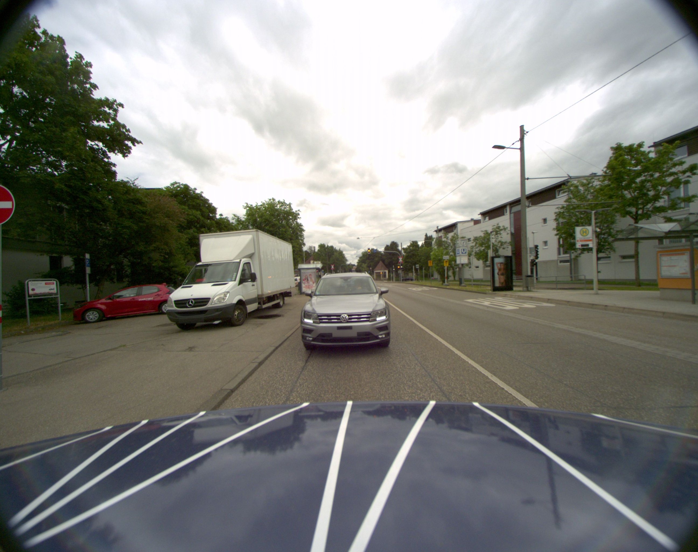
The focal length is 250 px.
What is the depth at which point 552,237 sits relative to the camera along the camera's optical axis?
28.3 metres

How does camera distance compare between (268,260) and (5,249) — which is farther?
(5,249)

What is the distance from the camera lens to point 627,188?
15556 mm

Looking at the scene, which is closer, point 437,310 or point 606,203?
point 437,310

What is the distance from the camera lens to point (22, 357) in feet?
19.1

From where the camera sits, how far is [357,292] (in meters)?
6.62

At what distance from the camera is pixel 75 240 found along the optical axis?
15148mm

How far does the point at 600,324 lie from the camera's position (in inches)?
287

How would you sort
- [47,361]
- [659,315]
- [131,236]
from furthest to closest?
[131,236] → [659,315] → [47,361]

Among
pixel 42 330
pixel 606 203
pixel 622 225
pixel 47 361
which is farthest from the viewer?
pixel 622 225

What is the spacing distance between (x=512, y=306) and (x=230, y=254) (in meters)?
12.2

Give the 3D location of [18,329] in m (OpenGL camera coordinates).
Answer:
(-13.08, -1.98, -9.67)

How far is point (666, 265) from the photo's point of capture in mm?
8688

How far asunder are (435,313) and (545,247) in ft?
91.5

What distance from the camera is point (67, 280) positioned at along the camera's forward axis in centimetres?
1381

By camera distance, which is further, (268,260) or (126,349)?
(268,260)

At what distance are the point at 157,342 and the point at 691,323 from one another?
14200 mm

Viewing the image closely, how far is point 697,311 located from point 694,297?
2.59 ft

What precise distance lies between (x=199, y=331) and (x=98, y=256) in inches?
432

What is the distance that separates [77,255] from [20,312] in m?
3.78

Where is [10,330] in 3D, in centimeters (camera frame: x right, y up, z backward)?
(-1333, -201, -960)

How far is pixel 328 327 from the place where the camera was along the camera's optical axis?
4.50 meters

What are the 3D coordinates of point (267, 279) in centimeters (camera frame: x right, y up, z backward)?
(-339, -1, -999)
